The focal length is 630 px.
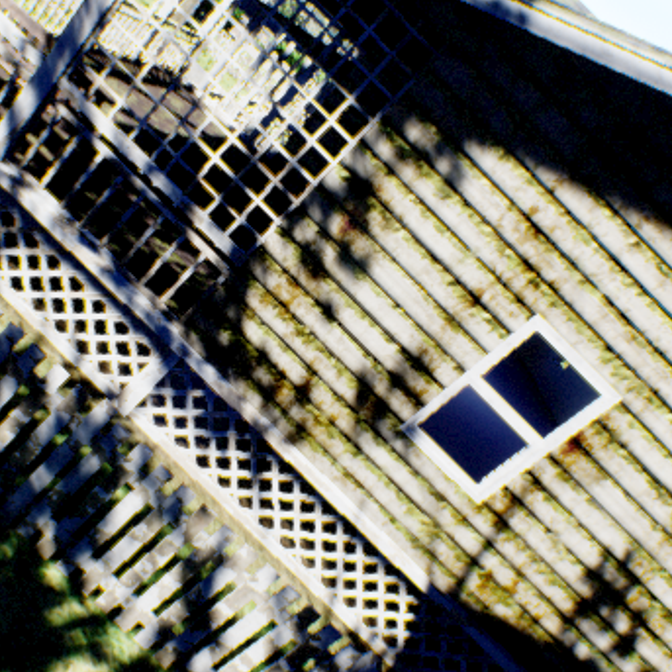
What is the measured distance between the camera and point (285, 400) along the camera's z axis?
19.6 feet

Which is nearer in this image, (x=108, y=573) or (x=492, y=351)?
(x=108, y=573)

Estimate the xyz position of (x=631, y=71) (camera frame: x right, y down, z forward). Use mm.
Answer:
(1985, -1801, 4376)

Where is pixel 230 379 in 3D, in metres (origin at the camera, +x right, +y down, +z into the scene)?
(-1.03, 0.41, 5.96)

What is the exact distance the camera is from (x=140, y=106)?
1056 centimetres

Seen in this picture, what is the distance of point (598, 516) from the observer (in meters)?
5.97

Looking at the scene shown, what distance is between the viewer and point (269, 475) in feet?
20.7

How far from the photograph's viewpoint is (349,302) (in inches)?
221

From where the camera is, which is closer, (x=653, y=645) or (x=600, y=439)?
(x=600, y=439)

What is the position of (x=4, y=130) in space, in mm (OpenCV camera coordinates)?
(-3053, -1894, 5447)

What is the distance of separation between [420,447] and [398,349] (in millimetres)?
967

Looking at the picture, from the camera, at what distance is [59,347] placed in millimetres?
6123

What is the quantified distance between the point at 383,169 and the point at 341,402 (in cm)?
215

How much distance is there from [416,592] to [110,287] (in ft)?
18.2

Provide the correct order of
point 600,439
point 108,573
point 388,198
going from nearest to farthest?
point 108,573 → point 388,198 → point 600,439

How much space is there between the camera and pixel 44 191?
18.7ft

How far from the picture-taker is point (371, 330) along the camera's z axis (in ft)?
18.6

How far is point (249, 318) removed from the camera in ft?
18.9

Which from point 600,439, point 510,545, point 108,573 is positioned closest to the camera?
point 108,573

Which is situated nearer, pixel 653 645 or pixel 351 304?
pixel 351 304

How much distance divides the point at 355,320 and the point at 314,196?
1.15 meters

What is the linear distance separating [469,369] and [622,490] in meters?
1.74

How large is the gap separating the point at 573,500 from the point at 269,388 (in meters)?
2.94
